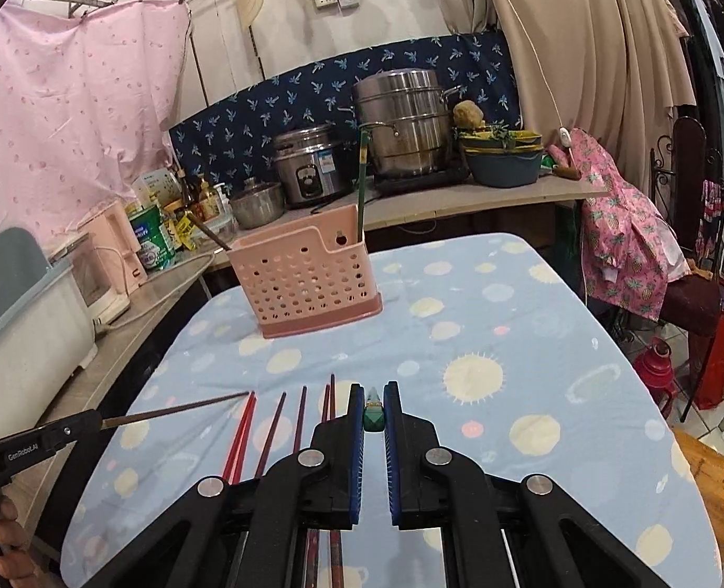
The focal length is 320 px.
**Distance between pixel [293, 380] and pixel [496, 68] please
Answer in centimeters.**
I'd say 124.9 centimeters.

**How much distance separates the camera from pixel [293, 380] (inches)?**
14.8 inches.

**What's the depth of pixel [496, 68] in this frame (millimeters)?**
928 millimeters or so.

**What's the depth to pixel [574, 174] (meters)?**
It's 0.771 meters away.

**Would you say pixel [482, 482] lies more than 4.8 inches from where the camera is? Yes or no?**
no

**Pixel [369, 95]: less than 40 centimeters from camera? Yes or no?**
no

